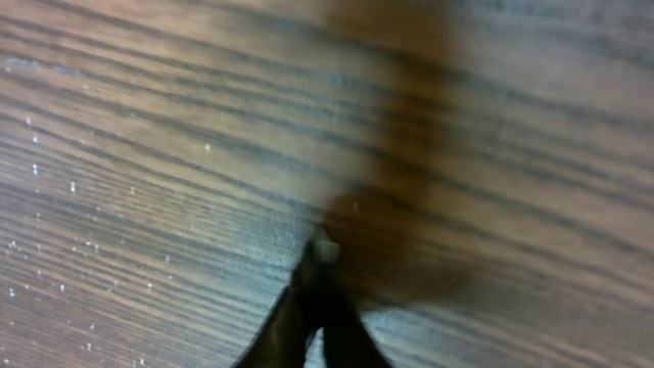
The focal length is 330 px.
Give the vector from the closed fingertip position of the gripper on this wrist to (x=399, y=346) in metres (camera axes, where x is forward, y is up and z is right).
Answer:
(0.004, -0.014, 0.023)

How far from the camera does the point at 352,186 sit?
0.084 metres

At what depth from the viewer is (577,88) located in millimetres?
68

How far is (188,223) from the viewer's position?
0.319ft

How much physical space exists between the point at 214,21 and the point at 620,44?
8.4 centimetres

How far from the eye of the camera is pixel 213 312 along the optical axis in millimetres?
108

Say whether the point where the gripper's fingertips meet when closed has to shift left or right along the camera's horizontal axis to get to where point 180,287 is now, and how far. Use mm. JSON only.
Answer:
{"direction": "left", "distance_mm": 46}

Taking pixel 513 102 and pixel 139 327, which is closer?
pixel 513 102

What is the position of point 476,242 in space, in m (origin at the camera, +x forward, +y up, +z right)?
(0.083, -0.015, 0.038)

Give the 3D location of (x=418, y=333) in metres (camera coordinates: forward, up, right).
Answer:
(0.096, -0.044, 0.027)

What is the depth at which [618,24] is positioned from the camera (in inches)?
2.47

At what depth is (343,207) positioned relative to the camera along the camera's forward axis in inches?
3.40

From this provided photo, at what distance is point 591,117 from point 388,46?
0.045 metres

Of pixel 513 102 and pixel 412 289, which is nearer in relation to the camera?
pixel 513 102

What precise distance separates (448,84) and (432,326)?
6.6 cm

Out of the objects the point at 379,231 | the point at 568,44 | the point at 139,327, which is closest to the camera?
the point at 568,44

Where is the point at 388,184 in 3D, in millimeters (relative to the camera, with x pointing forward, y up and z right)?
(82, 0, 16)

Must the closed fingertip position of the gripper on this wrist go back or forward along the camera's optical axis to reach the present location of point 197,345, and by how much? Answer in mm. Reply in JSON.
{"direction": "forward", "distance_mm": 20}

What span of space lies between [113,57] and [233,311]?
80 millimetres

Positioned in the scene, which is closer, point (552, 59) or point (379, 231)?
point (552, 59)

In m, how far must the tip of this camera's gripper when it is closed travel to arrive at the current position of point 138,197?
0.062

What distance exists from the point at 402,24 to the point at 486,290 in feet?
0.229

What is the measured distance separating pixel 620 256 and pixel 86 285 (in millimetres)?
158

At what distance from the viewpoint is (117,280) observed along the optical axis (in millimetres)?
111

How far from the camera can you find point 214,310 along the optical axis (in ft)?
0.352

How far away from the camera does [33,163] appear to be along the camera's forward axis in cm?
10.0

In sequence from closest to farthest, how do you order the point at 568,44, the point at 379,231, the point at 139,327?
the point at 568,44 < the point at 379,231 < the point at 139,327
